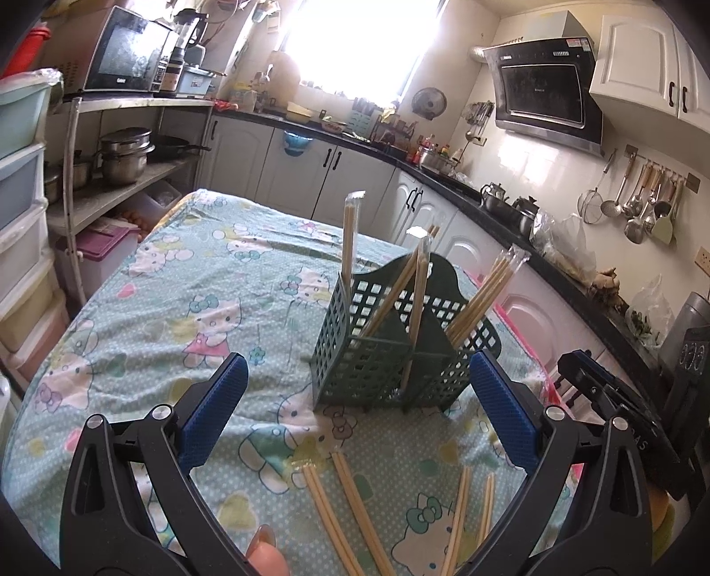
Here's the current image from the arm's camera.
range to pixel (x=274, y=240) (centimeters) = 50
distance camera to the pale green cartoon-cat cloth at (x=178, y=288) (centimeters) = 31
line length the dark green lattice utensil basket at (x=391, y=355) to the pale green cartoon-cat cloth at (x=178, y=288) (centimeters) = 28
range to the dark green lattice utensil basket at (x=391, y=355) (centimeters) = 23
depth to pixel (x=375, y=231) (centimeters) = 184
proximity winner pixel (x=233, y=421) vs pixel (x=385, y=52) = pixel (x=233, y=421)
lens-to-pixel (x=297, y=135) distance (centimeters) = 147
